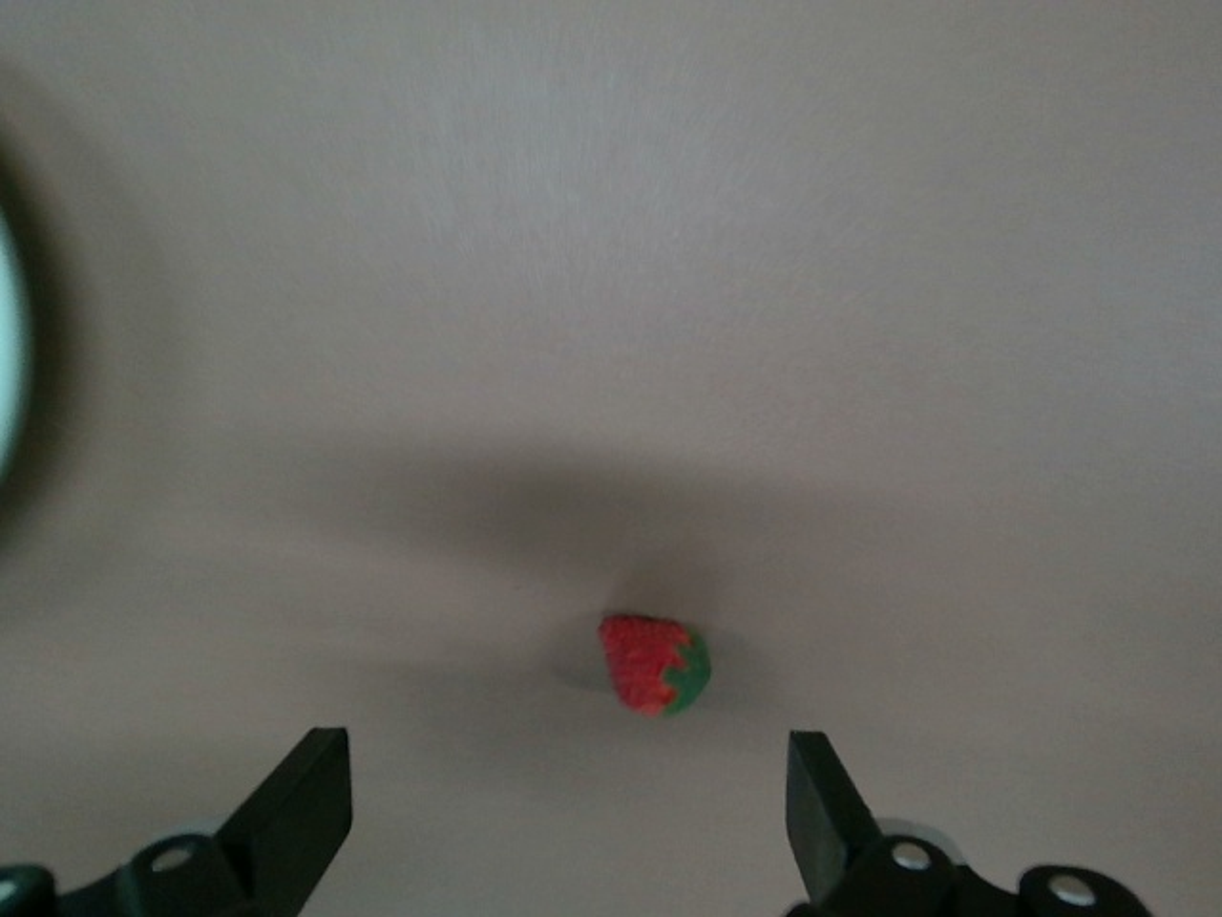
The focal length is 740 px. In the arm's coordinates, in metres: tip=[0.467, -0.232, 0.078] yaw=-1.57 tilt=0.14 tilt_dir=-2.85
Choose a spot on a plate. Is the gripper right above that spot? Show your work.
Plate: at (10, 342)
Going straight down, the gripper lands at: (575, 595)
Gap right in the picture ≈ -0.151 m
Gap up in the picture ≈ 0.090 m
Picture right, in the arm's axes = (cos(yaw), sin(yaw)) = (cos(-1.57), sin(-1.57)) = (0.001, -1.000)
Picture up, in the arm's axes = (-sin(yaw), cos(yaw)) = (1.000, 0.001)
Move = gap right · picture right + gap up · picture up = -0.151 · (0.001, -1.000) + 0.090 · (1.000, 0.001) = (0.090, 0.151) m
Target = tip + move = (0.467, -0.232) + (0.090, 0.151) = (0.557, -0.081) m
Length of the move = √(0.090² + 0.151²) = 0.176 m
Lined up (within 0.02 m)? 0.176 ≥ 0.02, so no
